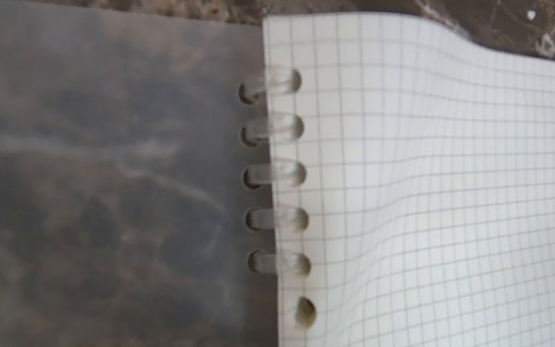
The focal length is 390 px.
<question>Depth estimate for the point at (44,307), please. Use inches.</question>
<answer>~3.2 in</answer>
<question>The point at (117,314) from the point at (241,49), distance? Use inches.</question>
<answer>~2.6 in</answer>
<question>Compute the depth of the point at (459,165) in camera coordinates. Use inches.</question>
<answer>~4.7 in</answer>
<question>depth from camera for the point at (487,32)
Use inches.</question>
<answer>~5.5 in</answer>
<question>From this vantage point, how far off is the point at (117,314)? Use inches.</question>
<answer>~3.4 in</answer>
